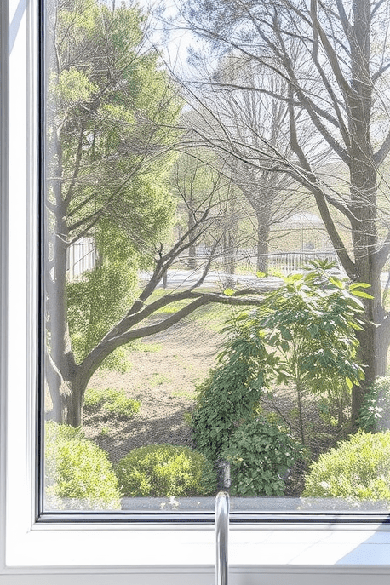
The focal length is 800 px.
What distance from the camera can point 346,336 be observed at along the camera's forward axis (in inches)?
74.3

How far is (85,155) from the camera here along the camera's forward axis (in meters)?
1.86

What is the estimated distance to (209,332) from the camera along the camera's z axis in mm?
1904

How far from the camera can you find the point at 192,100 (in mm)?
1836

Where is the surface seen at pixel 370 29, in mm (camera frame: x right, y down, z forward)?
(411, -615, 1804)

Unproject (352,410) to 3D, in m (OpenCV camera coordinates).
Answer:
(0.37, 0.27, 1.89)

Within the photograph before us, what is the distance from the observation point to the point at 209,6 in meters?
1.81

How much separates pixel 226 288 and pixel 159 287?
158 mm

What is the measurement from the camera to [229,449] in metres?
1.91

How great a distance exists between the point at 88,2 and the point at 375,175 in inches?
30.8

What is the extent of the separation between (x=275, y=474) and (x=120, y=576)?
0.42 m

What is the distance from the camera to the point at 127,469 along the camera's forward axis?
6.31 ft

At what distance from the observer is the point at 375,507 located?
189cm

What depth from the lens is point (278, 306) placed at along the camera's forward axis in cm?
189

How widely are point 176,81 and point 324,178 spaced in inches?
16.3

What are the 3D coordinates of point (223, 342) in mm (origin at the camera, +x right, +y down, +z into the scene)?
(68, 115, 1907)

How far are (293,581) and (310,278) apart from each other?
2.12 feet

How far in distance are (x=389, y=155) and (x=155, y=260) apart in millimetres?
601
